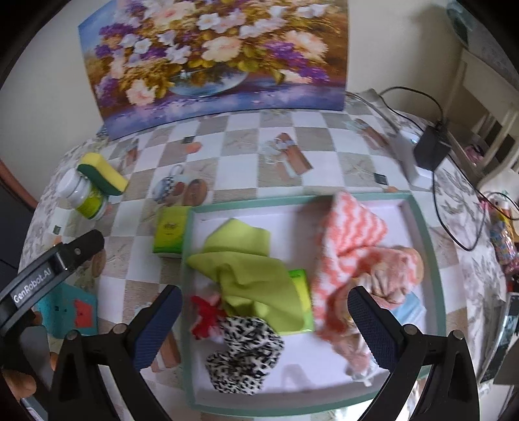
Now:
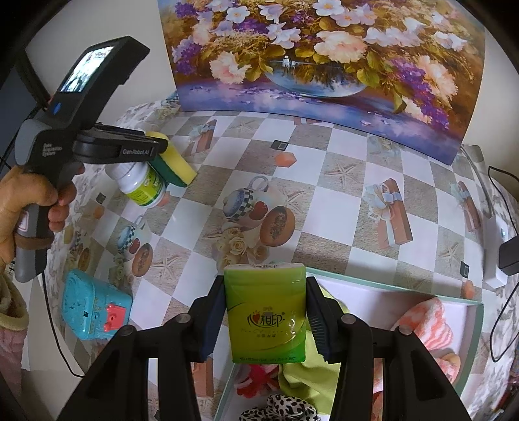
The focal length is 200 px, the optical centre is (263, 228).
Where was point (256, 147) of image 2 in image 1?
[170, 146]
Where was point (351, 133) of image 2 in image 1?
[246, 114]
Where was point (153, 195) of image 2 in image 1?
[99, 205]
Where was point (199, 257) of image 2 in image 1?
[141, 238]
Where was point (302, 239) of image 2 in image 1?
[215, 195]
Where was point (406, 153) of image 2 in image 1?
[297, 112]
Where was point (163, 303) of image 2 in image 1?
[121, 287]
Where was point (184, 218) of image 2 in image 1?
[125, 215]
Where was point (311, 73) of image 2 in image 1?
[204, 77]
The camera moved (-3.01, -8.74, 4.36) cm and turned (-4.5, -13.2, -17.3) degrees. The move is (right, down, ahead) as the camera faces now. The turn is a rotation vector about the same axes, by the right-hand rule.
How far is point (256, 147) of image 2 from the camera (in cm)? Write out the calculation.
In image 1: (170, 146)
Lens distortion: too large to triangulate
Estimated depth ~ 29.8 cm
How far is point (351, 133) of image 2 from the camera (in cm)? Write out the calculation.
In image 1: (246, 114)
Lens distortion: too large to triangulate
Estimated depth ~ 28.2 cm
